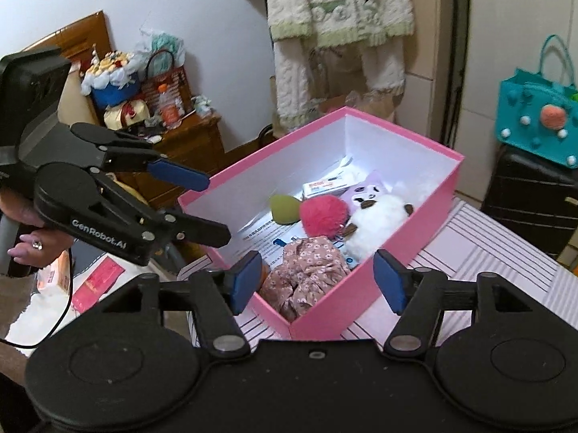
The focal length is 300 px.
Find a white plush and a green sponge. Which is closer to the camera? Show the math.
White plush: at (377, 222), depth ≈ 30.4 cm
Green sponge: at (284, 205), depth ≈ 40.8 cm
Compare the depths: 30.4 < 40.8
Answer: white plush
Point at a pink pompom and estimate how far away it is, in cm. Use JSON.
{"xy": [324, 215], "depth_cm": 36.2}
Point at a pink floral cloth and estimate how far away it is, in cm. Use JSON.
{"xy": [313, 265], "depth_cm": 30.7}
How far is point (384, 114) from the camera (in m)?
1.204
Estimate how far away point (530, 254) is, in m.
0.339
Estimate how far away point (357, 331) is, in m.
0.296
